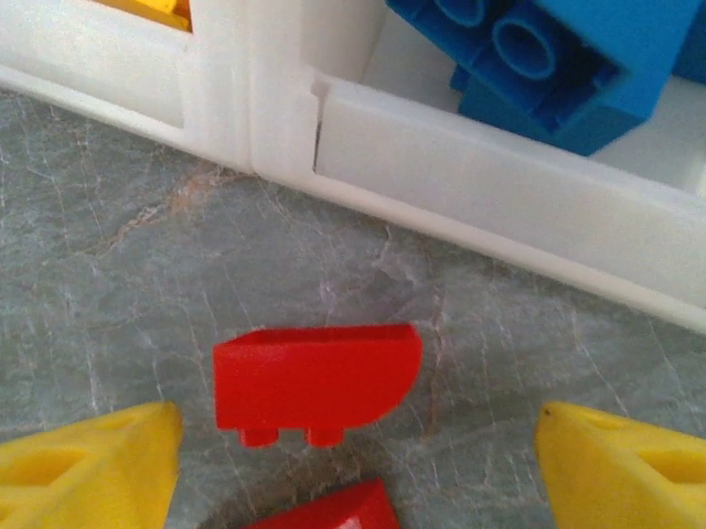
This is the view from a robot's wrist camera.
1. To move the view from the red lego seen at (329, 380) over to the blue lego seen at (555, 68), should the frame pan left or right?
right
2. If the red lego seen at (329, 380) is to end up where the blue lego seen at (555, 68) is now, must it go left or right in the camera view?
right
